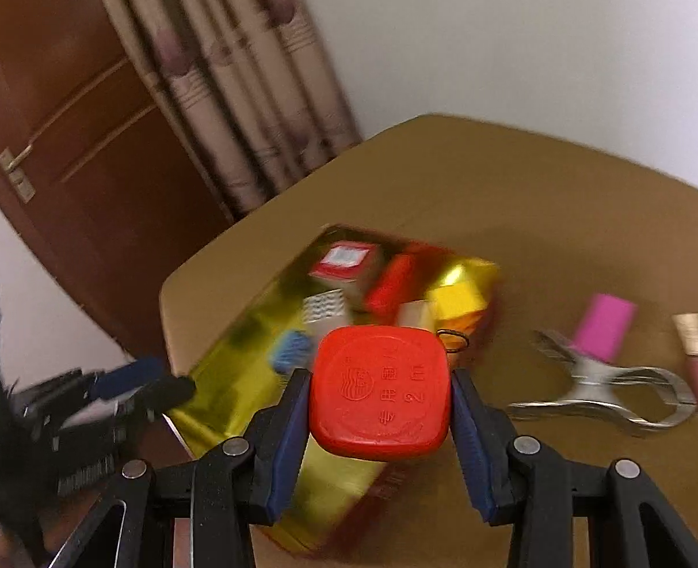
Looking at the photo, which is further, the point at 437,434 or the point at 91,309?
the point at 91,309

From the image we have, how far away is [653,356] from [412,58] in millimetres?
641

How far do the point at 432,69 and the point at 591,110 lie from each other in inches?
12.36

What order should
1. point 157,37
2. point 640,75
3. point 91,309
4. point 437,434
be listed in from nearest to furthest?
point 437,434 → point 640,75 → point 157,37 → point 91,309

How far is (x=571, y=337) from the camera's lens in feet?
0.76

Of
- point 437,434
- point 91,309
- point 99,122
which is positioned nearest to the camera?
point 437,434

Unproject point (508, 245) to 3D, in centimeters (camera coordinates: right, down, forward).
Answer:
(15.7, -3.9, 32.5)

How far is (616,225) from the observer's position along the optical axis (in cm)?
29.0

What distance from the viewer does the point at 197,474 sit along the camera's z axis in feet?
0.21

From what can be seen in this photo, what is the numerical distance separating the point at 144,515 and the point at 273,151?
92.0 cm

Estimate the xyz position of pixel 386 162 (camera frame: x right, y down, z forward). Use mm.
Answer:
(57, -190, 534)

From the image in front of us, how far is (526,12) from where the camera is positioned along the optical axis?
336 mm

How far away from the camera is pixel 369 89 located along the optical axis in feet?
2.53

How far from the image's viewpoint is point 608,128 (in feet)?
1.17

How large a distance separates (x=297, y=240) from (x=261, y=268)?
58mm

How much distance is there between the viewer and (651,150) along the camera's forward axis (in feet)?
1.03

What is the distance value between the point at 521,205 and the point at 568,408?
0.808 ft

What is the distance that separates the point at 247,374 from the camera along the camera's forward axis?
0.30 metres

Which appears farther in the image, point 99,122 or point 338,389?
point 99,122

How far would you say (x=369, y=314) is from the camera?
0.29 meters

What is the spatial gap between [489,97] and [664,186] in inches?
12.77

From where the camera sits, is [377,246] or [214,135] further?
[214,135]

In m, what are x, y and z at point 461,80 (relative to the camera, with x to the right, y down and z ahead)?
(0.189, -0.360, 0.529)
